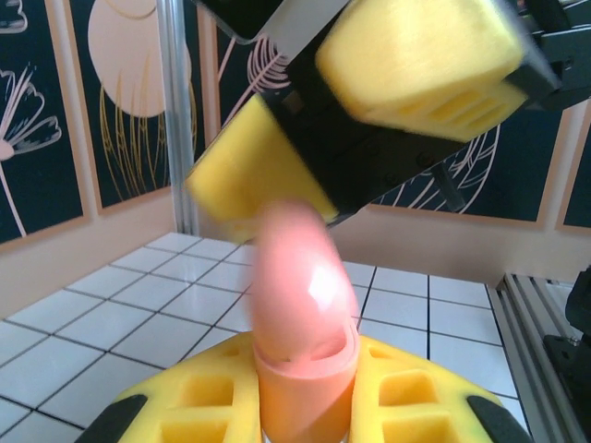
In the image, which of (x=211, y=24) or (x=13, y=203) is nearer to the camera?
(x=13, y=203)

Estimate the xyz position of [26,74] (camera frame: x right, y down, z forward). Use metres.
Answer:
(-0.391, -0.218, 0.529)

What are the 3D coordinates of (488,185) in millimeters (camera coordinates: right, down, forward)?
(367, -71, 685)

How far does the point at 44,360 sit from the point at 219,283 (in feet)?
0.91

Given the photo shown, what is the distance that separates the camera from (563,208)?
0.65 metres

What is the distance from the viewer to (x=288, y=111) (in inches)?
5.96

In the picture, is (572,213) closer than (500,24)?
No

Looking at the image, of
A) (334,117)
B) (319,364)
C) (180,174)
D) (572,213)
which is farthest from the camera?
(180,174)

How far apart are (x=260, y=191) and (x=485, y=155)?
2.213 ft

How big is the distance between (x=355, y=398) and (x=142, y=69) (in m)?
0.82

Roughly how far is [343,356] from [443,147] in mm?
99

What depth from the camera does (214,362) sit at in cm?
7.2

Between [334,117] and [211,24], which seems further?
[211,24]

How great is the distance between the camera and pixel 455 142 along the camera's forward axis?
133 millimetres

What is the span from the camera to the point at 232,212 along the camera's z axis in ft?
0.34

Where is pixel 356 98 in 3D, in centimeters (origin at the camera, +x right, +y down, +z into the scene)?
(1.2, -2.3, 6.6)

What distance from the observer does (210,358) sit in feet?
0.24

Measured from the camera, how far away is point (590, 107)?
595 mm

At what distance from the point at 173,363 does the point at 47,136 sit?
1.339 feet

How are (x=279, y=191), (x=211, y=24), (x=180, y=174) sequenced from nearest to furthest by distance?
(x=279, y=191), (x=211, y=24), (x=180, y=174)

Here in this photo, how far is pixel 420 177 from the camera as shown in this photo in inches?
28.49

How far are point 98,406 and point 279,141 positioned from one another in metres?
0.40

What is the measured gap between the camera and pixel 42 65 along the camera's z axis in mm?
550
